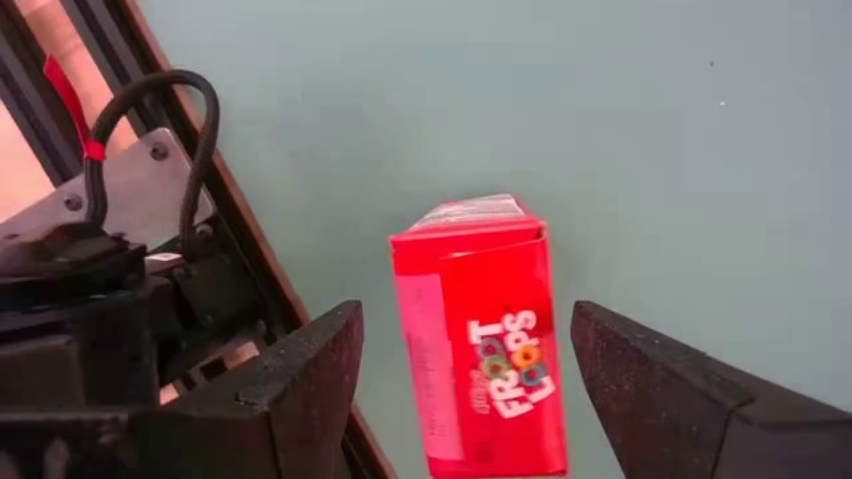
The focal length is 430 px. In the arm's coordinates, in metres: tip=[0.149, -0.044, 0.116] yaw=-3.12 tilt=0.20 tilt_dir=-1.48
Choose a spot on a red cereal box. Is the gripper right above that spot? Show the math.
Red cereal box: at (471, 264)
Where the gripper would land: (469, 315)
Gap right in the image ≈ 0.001 m
Gap up in the image ≈ 0.013 m
Image right, in the arm's axes = (cos(yaw), sin(yaw)) = (cos(-3.12), sin(-3.12)) = (-1.000, -0.022)
Image up, in the arm's axes = (-sin(yaw), cos(yaw)) = (0.022, -1.000)
Move = gap right × image right + gap up × image up = 0.001 × (-1.000, -0.022) + 0.013 × (0.022, -1.000) = (-0.001, -0.013) m
Target = tip + move = (0.149, -0.044) + (-0.001, -0.013) = (0.148, -0.057) m
Length of the move = √((-0.001)² + (-0.013)²) = 0.013 m
Lined up (within 0.02 m)? 0.013 < 0.02, so yes
